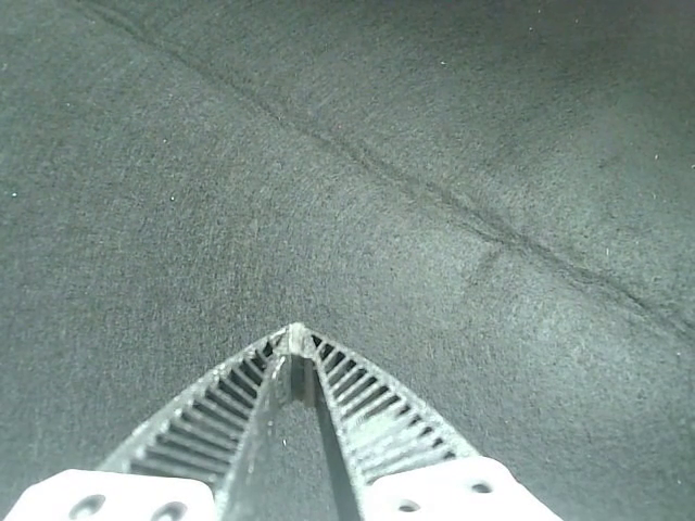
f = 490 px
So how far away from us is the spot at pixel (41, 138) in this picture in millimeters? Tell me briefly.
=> 228 mm, roughly.
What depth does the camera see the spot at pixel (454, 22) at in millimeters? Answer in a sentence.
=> The spot at pixel (454, 22) sits about 262 mm away.
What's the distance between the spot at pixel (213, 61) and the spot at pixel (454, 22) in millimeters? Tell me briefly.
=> About 128 mm, straight-line.
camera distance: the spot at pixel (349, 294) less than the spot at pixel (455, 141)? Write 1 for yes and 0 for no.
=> 1
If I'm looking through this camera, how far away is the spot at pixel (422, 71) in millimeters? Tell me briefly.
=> Close to 245 mm.
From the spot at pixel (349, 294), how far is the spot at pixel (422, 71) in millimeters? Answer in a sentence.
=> I'd say 126 mm.
